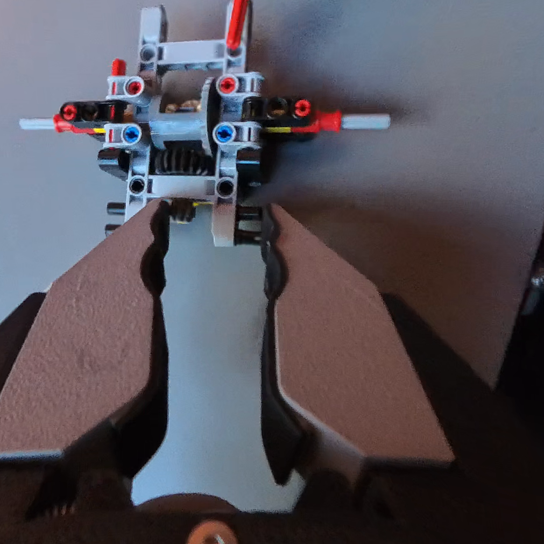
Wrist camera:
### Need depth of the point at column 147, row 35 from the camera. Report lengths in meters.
Roughly 0.149 m.

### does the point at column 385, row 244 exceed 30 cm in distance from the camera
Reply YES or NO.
NO.

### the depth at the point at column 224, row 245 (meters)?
0.145 m or so.

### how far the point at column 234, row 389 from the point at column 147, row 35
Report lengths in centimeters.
My estimate is 13.1 cm.

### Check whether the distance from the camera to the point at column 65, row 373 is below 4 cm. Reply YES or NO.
NO.

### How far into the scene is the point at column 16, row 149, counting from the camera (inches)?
6.7 in.

